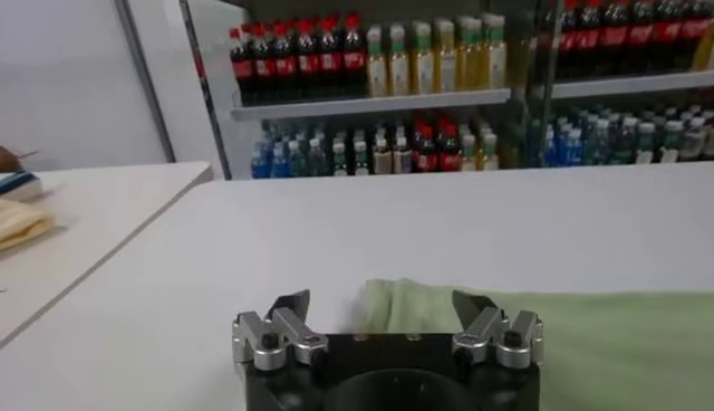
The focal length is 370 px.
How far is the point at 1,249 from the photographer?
1.172 feet

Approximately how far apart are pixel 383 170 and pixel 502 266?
0.988 meters

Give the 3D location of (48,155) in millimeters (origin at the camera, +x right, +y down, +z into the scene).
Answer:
(-1735, -285, 2023)

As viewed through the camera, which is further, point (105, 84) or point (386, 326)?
point (105, 84)

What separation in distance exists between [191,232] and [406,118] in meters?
1.130

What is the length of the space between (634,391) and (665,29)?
1.275m

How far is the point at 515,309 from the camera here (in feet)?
0.768

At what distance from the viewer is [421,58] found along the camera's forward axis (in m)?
1.101

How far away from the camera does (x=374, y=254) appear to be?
0.991 feet

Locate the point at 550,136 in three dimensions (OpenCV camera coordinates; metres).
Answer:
(0.629, -0.230, 1.194)

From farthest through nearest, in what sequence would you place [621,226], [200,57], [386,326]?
1. [200,57]
2. [621,226]
3. [386,326]

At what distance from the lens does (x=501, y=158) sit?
48.86 inches

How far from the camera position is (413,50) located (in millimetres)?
1118

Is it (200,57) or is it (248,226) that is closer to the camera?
(248,226)

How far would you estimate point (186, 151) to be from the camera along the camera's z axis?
78.63 inches

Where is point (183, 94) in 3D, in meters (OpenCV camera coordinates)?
(-0.901, -0.577, 1.867)

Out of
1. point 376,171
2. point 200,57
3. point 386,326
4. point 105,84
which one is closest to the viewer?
point 386,326

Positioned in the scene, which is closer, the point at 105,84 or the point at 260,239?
the point at 260,239

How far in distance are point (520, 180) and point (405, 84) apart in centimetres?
82.2

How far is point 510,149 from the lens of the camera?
3.894 feet

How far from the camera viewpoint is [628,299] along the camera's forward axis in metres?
0.233

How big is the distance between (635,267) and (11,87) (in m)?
2.628

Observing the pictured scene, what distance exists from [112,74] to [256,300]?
2.078 meters
